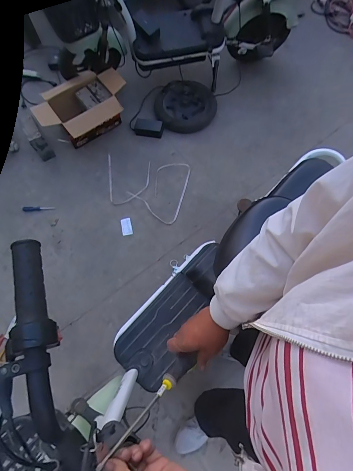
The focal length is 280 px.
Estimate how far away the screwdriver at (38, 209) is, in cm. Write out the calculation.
Edge pixels: (21, 209), (55, 209)
True size parallel to the image plane: about 17.9 cm
Apparent size = 55 - 21 = 34 px
Distance = focal length * true size / apparent size = 280 * 17.9 / 34 = 147.4 cm
